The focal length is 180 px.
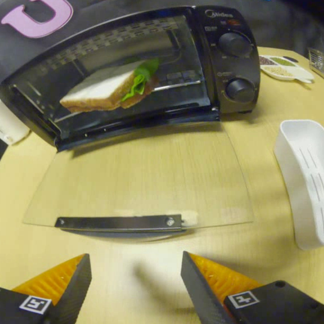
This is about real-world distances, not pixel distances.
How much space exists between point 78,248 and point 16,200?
22.3 centimetres

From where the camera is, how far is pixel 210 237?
0.551ft

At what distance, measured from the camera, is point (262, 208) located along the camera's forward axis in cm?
17.0

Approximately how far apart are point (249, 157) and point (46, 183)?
330 millimetres

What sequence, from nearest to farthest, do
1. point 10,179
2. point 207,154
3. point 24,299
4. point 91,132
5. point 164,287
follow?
point 24,299 < point 164,287 < point 207,154 < point 91,132 < point 10,179

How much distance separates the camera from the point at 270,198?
17.3 centimetres

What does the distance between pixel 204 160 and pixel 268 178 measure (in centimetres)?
8.2

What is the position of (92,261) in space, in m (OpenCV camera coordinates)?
(-0.081, 0.137, 0.181)

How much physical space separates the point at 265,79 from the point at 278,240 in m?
0.346

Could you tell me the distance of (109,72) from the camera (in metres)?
0.233

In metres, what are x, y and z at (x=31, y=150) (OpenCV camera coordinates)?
(-0.324, -0.045, 0.380)

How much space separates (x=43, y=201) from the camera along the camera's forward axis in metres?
0.263

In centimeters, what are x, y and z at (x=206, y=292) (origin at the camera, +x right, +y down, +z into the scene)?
(2.8, 7.7, 7.3)

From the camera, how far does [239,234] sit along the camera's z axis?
0.529 ft

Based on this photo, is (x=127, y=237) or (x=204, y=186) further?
(x=204, y=186)

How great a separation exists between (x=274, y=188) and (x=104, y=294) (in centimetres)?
24.0

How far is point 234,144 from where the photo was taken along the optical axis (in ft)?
0.752

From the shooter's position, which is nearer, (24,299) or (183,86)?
(24,299)

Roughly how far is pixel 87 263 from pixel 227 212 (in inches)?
5.75

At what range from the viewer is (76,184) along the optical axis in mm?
263

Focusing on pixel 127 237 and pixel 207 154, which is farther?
pixel 207 154

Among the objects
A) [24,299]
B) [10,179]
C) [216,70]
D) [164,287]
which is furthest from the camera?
[10,179]

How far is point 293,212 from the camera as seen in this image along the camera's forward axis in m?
0.151
